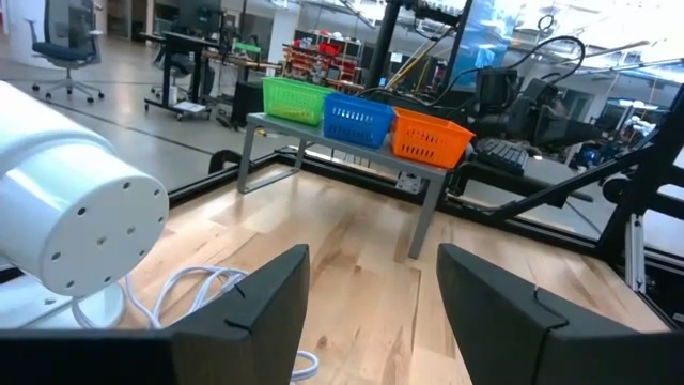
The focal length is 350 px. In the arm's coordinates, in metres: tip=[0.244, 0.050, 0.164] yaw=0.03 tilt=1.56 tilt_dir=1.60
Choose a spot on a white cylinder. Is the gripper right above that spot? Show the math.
White cylinder: pixel (83, 208)
Going straight down, the gripper lands: below the image
Error right in the image ≈ -0.155 m
Error up in the image ≈ 0.089 m
Image right, in the arm's axes = (cos(yaw), sin(yaw)) = (cos(0.03), sin(0.03)) = (1.000, 0.030)
Image up, in the arm's axes = (-sin(yaw), cos(yaw)) = (-0.030, 1.000)
Move = error right × image right + error up × image up = -0.155 × (1.000, 0.030) + 0.089 × (-0.030, 1.000) = (-0.158, 0.084) m
Goal = tip + move = (0.244, 0.050) + (-0.158, 0.084) = (0.086, 0.134) m
Distance to move = √((-0.158)² + 0.084²) = 0.179 m
Lined up (within 0.02 m)? 0.179 ≥ 0.02, so no
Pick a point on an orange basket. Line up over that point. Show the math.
Orange basket: pixel (431, 139)
Going straight down, the gripper lands: below the image
Error right in the image ≈ 0.119 m
Error up in the image ≈ 0.401 m
Image right, in the arm's axes = (cos(yaw), sin(yaw)) = (cos(0.03), sin(0.03)) = (1.000, 0.030)
Image up, in the arm's axes = (-sin(yaw), cos(yaw)) = (-0.030, 1.000)
Move = error right × image right + error up × image up = 0.119 × (1.000, 0.030) + 0.401 × (-0.030, 1.000) = (0.107, 0.405) m
Goal = tip + move = (0.244, 0.050) + (0.107, 0.405) = (0.351, 0.455) m
Distance to move = √(0.107² + 0.405²) = 0.419 m
Lined up before the move (within 0.02 m)? 0.419 ≥ 0.02, so no
